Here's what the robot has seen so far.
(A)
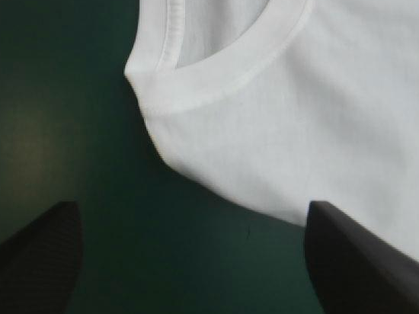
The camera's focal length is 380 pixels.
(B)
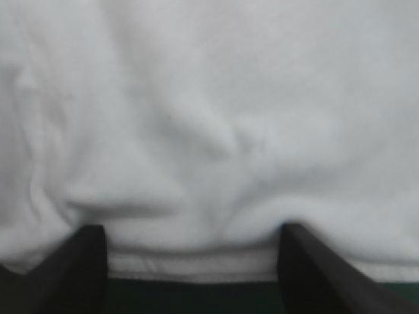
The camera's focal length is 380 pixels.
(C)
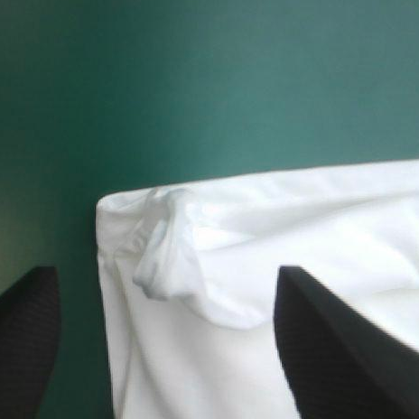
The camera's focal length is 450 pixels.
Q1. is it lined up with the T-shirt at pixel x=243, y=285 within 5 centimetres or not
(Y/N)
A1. N

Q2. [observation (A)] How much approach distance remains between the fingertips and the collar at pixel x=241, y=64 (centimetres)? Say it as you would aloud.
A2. twelve centimetres

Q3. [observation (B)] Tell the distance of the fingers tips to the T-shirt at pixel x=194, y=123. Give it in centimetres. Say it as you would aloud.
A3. four centimetres

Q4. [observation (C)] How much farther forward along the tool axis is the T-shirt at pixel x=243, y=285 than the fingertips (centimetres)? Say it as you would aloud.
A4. ten centimetres

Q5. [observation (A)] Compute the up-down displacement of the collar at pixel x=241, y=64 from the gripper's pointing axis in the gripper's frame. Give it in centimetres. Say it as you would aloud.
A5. up: three centimetres

